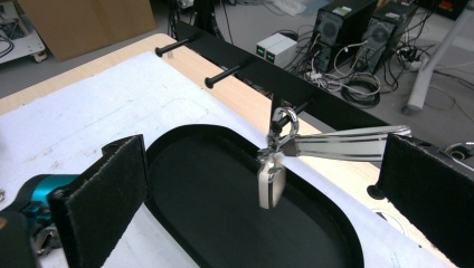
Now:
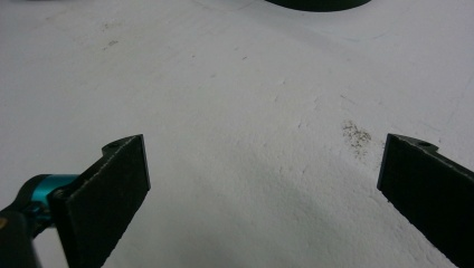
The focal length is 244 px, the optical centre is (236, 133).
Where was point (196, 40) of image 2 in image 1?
out of view
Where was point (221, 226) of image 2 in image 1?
out of view
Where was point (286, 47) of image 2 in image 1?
out of view
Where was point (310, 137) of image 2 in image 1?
out of view
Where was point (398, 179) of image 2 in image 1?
on the gripper
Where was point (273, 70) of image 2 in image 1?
out of view
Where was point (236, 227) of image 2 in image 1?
out of view
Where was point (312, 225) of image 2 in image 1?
out of view
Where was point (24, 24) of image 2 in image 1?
out of view
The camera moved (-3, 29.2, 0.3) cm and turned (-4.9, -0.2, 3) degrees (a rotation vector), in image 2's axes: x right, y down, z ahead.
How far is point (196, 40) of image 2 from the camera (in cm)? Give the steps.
Same point in image 1: out of view, so can't triangulate
Depth ~ 22.2 cm
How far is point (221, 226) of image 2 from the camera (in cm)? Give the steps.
Same point in image 1: out of view, so can't triangulate
Depth ~ 12.8 cm
